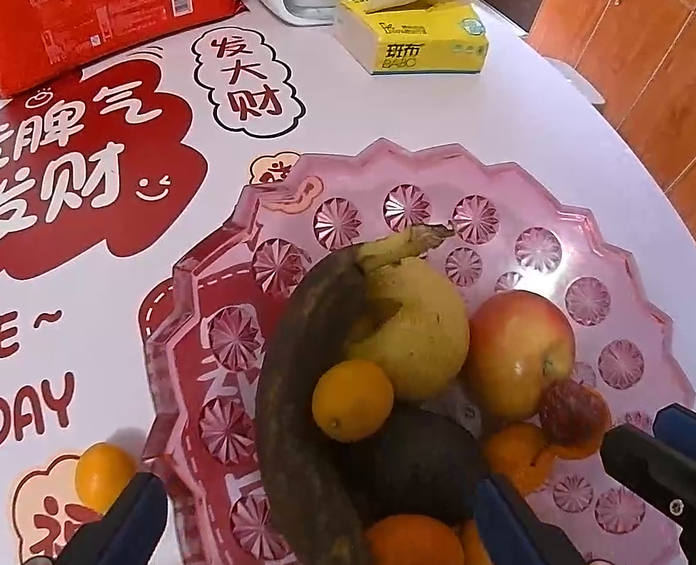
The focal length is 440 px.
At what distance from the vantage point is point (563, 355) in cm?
19.6

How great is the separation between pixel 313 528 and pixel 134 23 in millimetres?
488

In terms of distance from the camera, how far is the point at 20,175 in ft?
0.94

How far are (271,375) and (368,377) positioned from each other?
1.60 inches

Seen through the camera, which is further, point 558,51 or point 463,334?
point 558,51

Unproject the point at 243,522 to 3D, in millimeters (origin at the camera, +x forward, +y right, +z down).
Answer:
(143, -39, 89)

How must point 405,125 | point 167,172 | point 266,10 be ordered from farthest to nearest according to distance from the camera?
point 266,10
point 405,125
point 167,172

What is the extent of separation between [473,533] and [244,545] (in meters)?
0.10

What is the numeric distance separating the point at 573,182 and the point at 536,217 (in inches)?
6.43

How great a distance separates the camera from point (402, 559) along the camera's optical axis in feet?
0.43

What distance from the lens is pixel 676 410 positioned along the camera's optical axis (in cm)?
13.2

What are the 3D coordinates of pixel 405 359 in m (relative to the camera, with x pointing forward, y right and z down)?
(0.179, 0.024, 0.032)

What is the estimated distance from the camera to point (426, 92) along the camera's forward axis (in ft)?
1.31

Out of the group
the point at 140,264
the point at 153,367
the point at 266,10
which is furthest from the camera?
the point at 266,10

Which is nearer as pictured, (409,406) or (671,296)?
(409,406)

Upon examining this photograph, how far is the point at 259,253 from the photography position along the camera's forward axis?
0.21m

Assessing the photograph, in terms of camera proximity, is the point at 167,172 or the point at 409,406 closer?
the point at 409,406

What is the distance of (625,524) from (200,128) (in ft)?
1.29

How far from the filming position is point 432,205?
25.2 cm

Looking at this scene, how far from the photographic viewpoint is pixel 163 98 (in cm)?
34.9

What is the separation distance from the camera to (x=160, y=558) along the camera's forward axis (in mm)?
171

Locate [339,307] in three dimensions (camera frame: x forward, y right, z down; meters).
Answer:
(0.177, -0.003, 0.010)

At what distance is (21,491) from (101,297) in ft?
0.42
